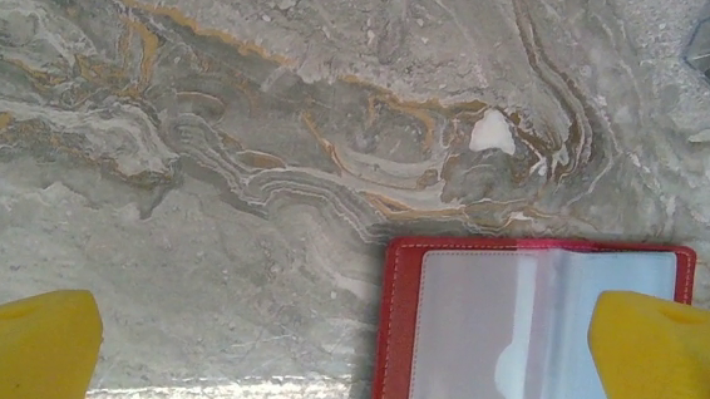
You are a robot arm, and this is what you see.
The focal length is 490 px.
<question>Work out where to send the fingers, relative to themselves, to reach the wallet.</question>
<answer>right: 56mm / down: 90mm / forward: 69mm</answer>
<question>Relative to where the hand is now, is the red cover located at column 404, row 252 left or right?</question>
<answer>right</answer>
